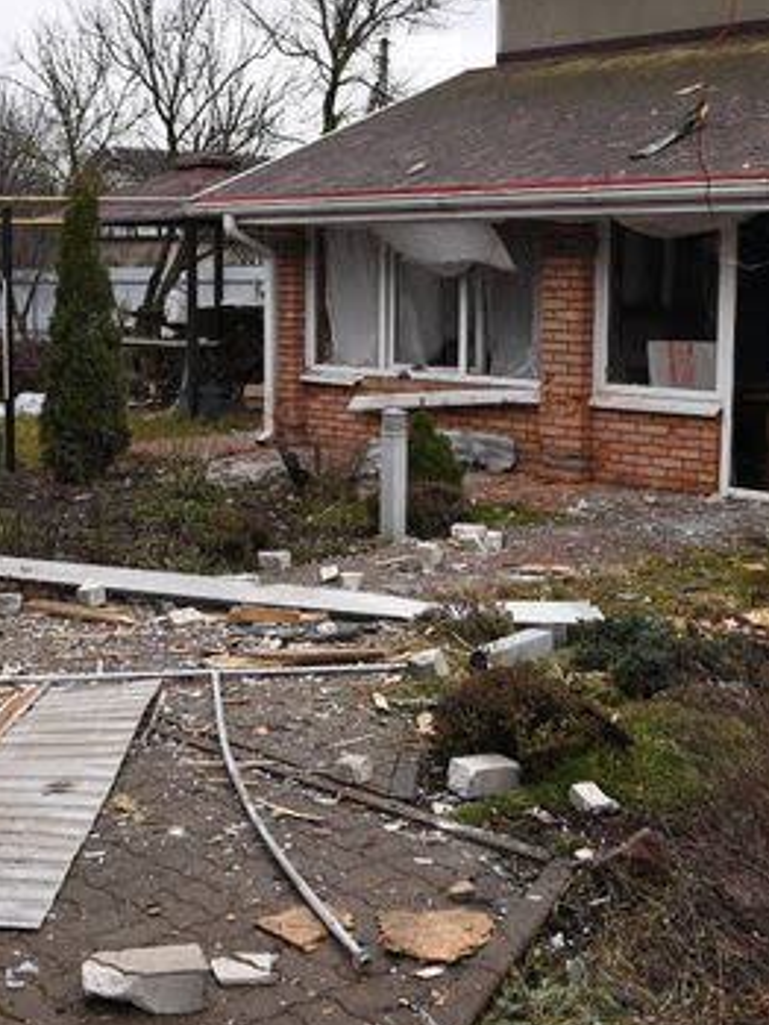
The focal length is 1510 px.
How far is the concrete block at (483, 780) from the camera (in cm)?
534.0
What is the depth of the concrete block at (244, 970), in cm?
400.8
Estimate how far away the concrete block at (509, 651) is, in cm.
688.1
